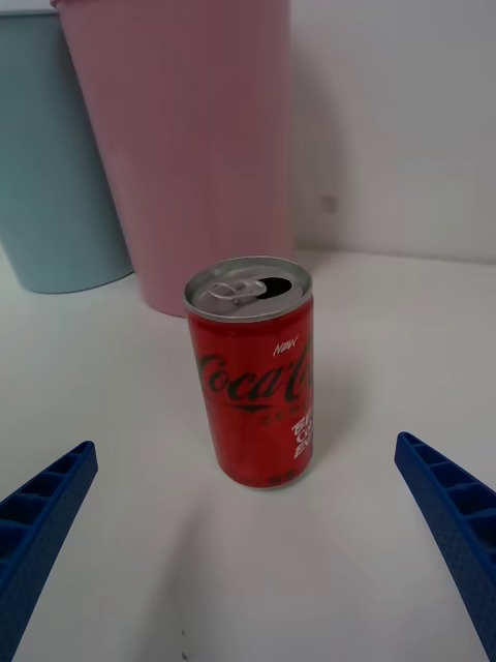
[INFO] the small red aluminum can physical width: 4.8 cm
[INFO] longest extent of the small red aluminum can: 11.0 cm
[INFO] dist the pink bin at (180, 133) to the small red aluminum can at (253, 372): 18.7 cm
[INFO] farthest of the pink bin at (180, 133) and the small red aluminum can: The pink bin
